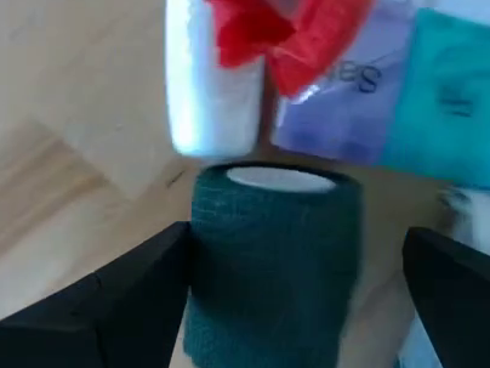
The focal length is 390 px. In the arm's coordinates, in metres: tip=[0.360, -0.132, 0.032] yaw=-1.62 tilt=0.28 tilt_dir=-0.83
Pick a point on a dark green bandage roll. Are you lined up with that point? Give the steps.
Dark green bandage roll: pixel (273, 266)
Spot straight below the gripper: (299, 239)
Error right in the image ≈ -0.010 m
Error up in the image ≈ -0.001 m
Image right, in the arm's axes = (cos(yaw), sin(yaw)) = (cos(-1.62), sin(-1.62)) = (-0.049, -0.999)
Image up, in the arm's axes = (-sin(yaw), cos(yaw)) = (0.999, -0.049)
Move = error right × image right + error up × image up = -0.010 × (-0.049, -0.999) + (-0.001) × (0.999, -0.049) = (-0.001, 0.010) m
New position = tip + move = (0.360, -0.132) + (-0.001, 0.010) = (0.359, -0.122) m
Length of the move = √((-0.001)² + 0.010²) = 0.010 m
Lined up (within 0.02 m)? 0.010 < 0.02, so yes
